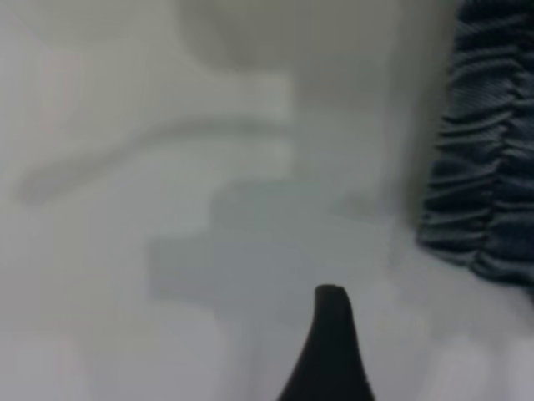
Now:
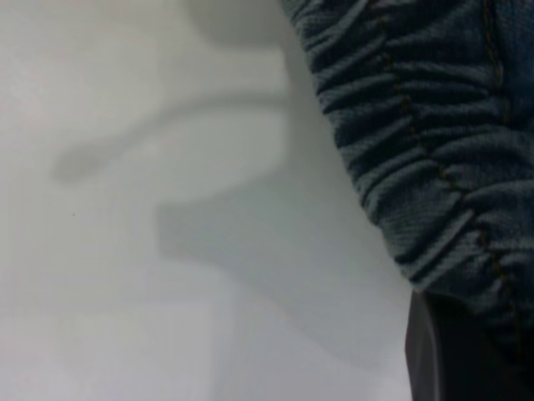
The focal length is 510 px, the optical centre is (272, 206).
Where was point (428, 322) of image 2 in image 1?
on the gripper
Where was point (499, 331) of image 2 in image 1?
on the gripper
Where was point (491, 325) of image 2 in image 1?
on the gripper
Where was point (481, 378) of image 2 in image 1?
on the gripper
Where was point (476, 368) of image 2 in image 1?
on the gripper
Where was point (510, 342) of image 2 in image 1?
on the gripper
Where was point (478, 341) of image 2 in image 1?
on the gripper
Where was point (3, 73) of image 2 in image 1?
out of view
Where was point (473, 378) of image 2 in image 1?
on the gripper
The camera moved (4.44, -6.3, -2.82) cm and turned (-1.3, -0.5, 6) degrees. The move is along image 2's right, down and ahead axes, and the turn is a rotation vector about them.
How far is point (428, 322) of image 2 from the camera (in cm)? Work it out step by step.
In image 1: it moves with the camera, so can't triangulate
Depth by eye: about 11.3 cm
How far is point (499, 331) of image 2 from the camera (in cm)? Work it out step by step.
In image 1: it moves with the camera, so can't triangulate
Depth by eye: about 10.5 cm
